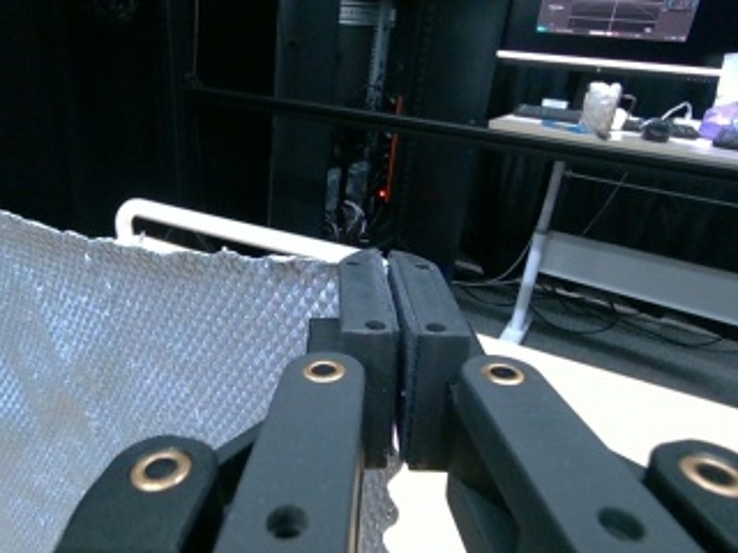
Between the spot at pixel (377, 443) and the spot at pixel (307, 56), the one closer to the camera is the spot at pixel (377, 443).
The estimated depth of the spot at pixel (718, 362) from the camera is 1689mm.
The distance of the spot at pixel (377, 443) from the spot at pixel (732, 468) is about 46mm.
From where the picture was taken, the spot at pixel (61, 277) is about 161mm away.
The distance between the camera and the spot at pixel (732, 468) comes out to 57mm.
Seen from the camera, the spot at pixel (333, 365) lies at a depth of 72mm.
